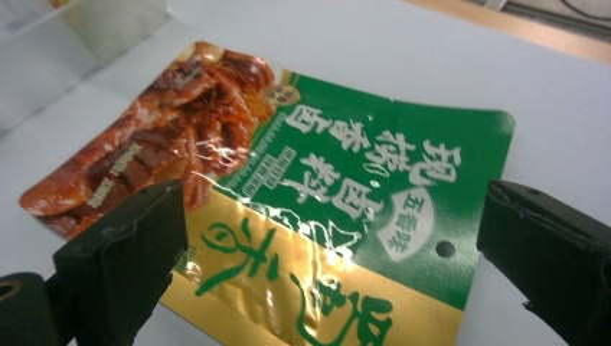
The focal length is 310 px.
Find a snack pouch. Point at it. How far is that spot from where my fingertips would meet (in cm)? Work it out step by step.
Where the fingertips would meet: pixel (329, 190), depth ≈ 11.2 cm
Snack pouch: pixel (333, 175), depth ≈ 17.0 cm
Ahead = object depth - fingertip depth = 17.0 - 11.2 = 5.8 cm
Right of the fingertips ≈ 0.7 cm
Down from the fingertips ≈ -0.5 cm
Straight-line distance = sqrt(ahead^2 + right^2 + down^2) = sqrt(5.8^2 + 0.7^2 + (-0.5)^2) = 5.9 cm
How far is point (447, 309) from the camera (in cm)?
13.1
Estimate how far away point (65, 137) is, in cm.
21.0
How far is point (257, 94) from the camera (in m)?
0.205
